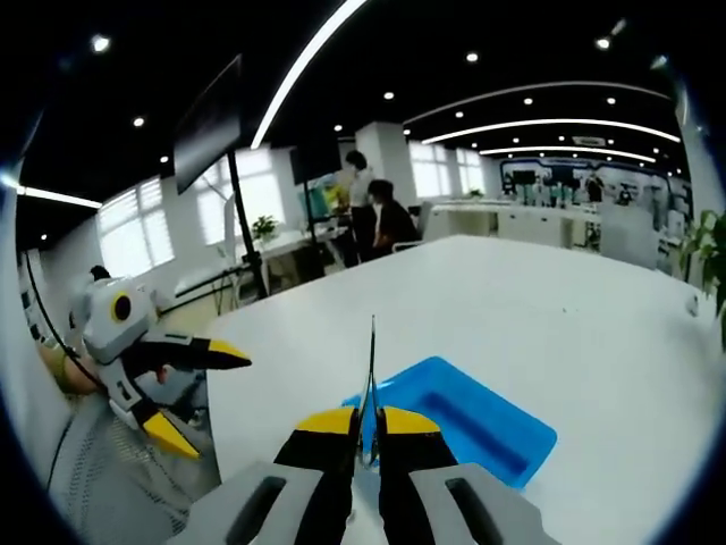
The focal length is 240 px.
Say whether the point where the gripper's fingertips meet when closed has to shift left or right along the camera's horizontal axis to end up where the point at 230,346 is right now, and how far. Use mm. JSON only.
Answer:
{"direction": "left", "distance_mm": 143}

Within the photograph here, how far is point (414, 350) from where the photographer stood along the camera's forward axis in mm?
359

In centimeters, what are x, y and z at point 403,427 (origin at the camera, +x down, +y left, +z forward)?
(5.2, -1.4, 8.1)

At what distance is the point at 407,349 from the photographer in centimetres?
36.4

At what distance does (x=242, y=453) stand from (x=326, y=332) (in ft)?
0.93

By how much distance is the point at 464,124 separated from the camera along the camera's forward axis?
12.461 feet

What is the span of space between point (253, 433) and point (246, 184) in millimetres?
4354

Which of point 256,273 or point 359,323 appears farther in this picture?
point 256,273

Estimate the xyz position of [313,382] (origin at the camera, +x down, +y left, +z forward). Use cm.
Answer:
(13.1, 7.6, 32.2)

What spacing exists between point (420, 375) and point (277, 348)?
11.32 inches

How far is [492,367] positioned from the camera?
0.929 feet

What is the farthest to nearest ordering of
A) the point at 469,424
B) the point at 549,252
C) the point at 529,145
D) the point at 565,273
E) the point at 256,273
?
the point at 529,145 > the point at 256,273 > the point at 549,252 > the point at 565,273 > the point at 469,424

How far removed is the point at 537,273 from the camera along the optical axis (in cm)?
54.3

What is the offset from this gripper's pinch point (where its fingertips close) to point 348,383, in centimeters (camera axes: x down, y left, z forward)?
(6.4, 2.8, 18.6)

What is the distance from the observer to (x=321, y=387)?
309mm

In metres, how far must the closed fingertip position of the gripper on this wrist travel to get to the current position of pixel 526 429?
0.14

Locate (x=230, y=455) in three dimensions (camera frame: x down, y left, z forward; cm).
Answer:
(19.3, 16.0, 19.8)

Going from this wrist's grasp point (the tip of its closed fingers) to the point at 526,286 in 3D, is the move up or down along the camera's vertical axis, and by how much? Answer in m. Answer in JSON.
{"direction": "up", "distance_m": 0.073}

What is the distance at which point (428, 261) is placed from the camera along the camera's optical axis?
781mm

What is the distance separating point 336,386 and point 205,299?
4190 mm

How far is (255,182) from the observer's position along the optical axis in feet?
11.86

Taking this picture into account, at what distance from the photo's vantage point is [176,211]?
295.6cm

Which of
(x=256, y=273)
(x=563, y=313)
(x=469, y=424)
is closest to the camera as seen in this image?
(x=469, y=424)

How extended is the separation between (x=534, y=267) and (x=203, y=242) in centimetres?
436.1

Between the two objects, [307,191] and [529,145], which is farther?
[529,145]

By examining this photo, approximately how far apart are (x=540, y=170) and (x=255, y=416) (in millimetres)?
5773

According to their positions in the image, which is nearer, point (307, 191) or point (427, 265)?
point (427, 265)
